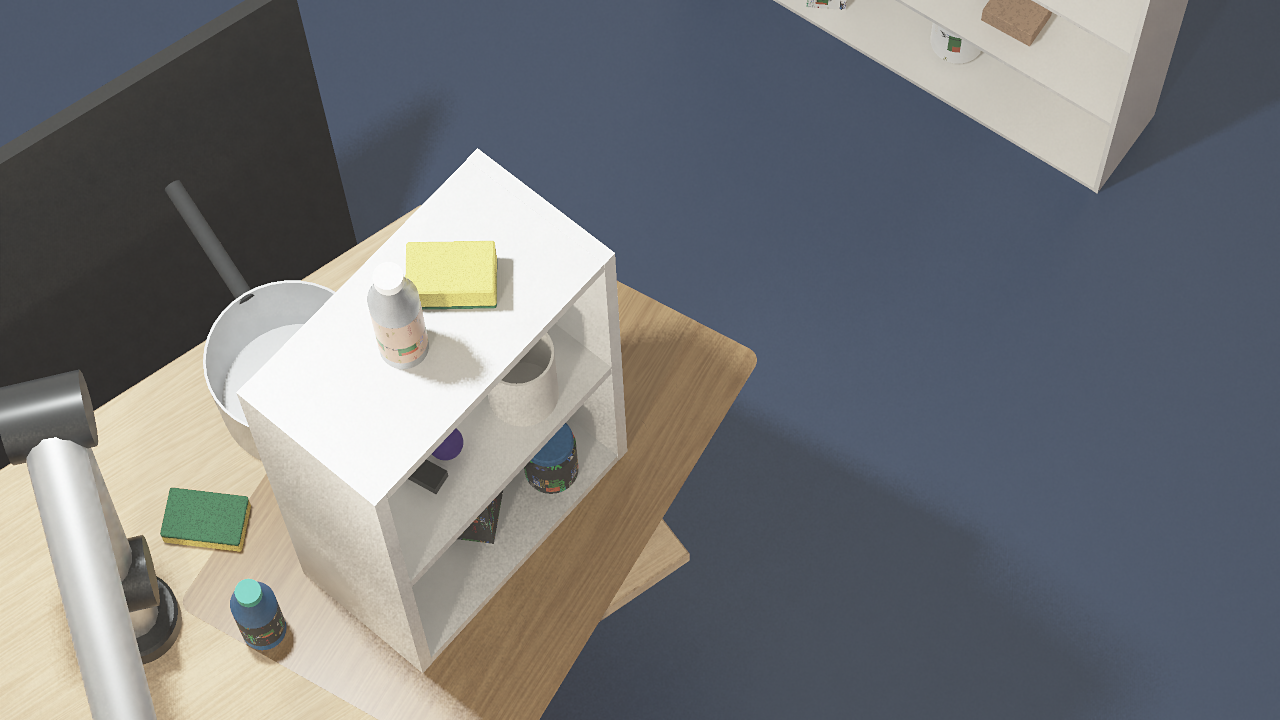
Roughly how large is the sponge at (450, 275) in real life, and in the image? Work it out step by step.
True span ≈ 9.3 cm
Opposite edges: (405, 275), (496, 275)
Apparent span = 496 - 405 = 91 px
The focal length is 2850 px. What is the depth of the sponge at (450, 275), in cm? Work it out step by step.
Distance from the camera = focal length · true span / apparent span = 2850 · 9.3 / 91 = 291.3 cm
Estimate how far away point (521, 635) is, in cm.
335.6
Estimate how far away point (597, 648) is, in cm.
414.5
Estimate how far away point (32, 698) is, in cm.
333.6
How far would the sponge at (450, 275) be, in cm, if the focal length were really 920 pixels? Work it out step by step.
Distance from the camera = focal length · true span / apparent span = 920 · 9.3 / 91 = 94.0 cm
